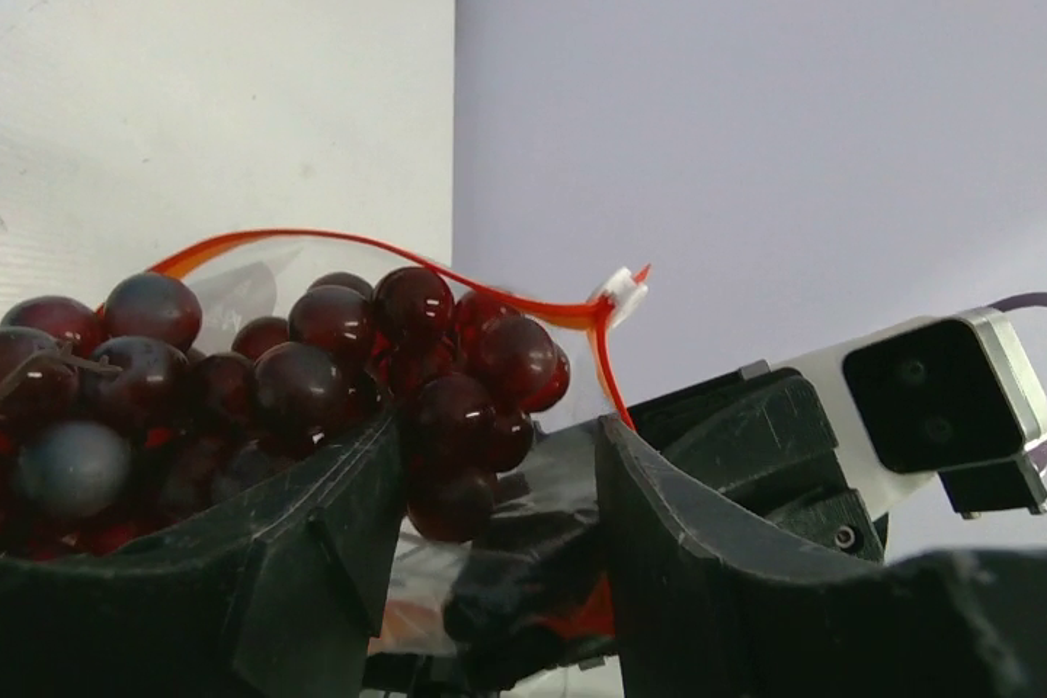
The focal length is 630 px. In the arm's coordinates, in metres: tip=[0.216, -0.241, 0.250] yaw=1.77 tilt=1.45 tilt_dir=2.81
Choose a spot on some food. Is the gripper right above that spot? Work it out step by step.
Food: pixel (96, 429)
Where the gripper would land: (499, 426)
Error right in the picture ≈ -0.039 m
Error up in the picture ≈ -0.001 m
Picture right, in the arm's axes = (cos(yaw), sin(yaw)) = (cos(1.77), sin(1.77)) = (-0.198, 0.980)
Picture up, in the arm's axes = (-sin(yaw), cos(yaw)) = (-0.980, -0.198)
Move = error right × picture right + error up × picture up = -0.039 × (-0.198, 0.980) + (-0.001) × (-0.980, -0.198) = (0.009, -0.038) m
New position = tip + move = (0.216, -0.241) + (0.009, -0.038) = (0.225, -0.279) m
Distance to move = √(0.009² + (-0.038)²) = 0.039 m
Lined up (within 0.02 m)? 0.039 ≥ 0.02, so no
